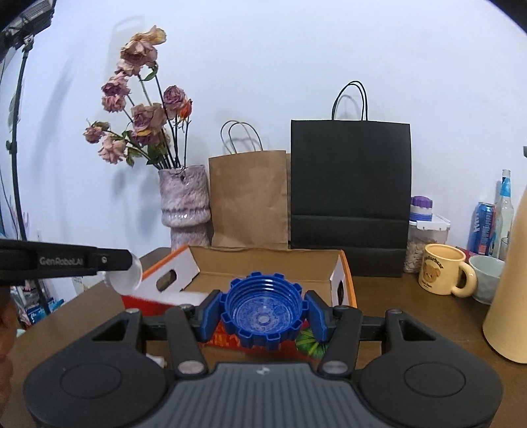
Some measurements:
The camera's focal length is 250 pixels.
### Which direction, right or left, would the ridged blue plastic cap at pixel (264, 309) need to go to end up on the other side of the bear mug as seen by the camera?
right

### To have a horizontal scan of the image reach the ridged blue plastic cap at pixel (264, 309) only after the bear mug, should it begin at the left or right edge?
right

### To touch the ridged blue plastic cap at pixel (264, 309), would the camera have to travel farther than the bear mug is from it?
no

